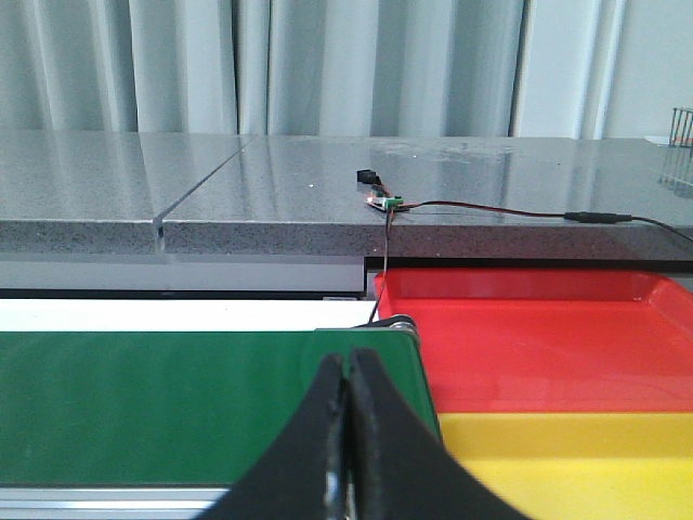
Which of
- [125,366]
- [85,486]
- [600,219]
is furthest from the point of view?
[600,219]

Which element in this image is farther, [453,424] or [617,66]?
[617,66]

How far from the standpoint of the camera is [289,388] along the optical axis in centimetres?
33.7

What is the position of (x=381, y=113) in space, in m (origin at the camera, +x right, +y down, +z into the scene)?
(0.086, -0.302, 1.203)

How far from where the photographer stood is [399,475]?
0.226ft

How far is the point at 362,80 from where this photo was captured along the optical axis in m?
1.166

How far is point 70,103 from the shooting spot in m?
1.189

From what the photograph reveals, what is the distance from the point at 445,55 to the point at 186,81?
0.559 metres

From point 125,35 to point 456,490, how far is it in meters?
1.273

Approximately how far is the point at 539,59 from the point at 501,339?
0.833 metres

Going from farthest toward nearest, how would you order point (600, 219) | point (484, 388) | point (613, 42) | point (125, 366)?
point (613, 42) → point (600, 219) → point (484, 388) → point (125, 366)

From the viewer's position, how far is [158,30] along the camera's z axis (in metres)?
1.126

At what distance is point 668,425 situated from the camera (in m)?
0.373

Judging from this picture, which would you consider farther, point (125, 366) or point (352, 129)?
point (352, 129)

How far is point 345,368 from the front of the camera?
106mm

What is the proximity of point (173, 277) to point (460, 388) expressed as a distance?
0.342 m

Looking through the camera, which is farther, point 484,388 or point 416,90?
point 416,90

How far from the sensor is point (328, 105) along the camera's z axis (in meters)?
1.209

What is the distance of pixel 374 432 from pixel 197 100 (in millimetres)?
1180

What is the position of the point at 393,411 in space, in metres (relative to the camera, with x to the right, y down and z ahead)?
(0.008, 0.026, 0.086)

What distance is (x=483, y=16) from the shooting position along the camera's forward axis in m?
1.152

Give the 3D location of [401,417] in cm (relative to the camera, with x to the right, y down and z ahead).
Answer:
(0.9, 2.7, 8.4)

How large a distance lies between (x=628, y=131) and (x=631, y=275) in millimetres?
719
